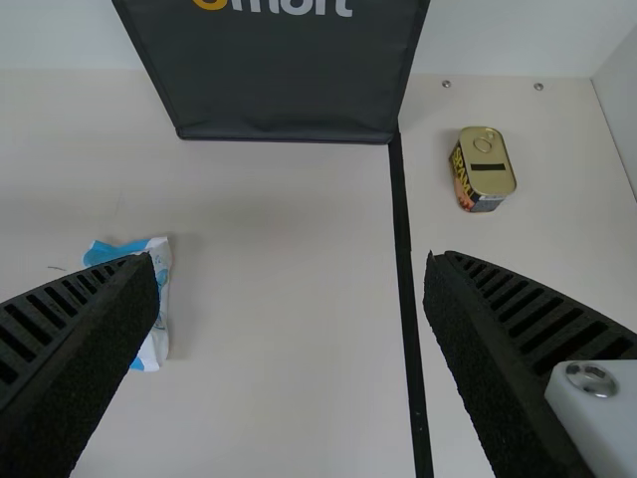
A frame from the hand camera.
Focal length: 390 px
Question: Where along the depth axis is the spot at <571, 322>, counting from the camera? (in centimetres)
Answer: 8

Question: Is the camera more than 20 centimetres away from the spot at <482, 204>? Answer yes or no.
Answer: Yes.

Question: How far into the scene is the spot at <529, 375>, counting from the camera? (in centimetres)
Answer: 7

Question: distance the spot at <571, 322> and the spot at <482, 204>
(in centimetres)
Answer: 42

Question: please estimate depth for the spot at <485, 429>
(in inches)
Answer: 3

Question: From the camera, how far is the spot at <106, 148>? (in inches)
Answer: 20

